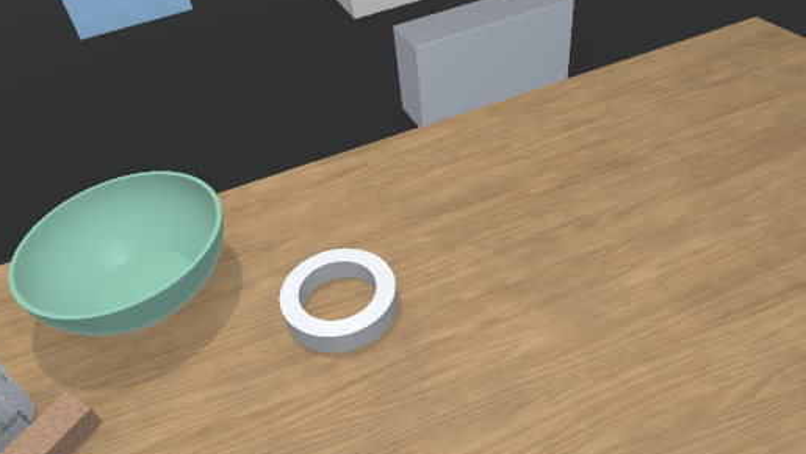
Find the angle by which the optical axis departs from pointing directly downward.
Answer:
around 48 deg
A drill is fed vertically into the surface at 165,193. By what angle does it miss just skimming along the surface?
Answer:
around 21 deg
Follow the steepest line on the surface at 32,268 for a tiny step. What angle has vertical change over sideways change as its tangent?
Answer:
around 72 deg
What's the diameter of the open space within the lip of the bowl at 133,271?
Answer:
around 0.200 m
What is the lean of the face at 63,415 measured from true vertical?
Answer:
around 90 deg
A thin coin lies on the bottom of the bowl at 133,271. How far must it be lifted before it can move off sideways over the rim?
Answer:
around 0.073 m
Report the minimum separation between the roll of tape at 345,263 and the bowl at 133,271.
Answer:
around 0.069 m
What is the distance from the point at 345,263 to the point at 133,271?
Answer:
around 0.241 m
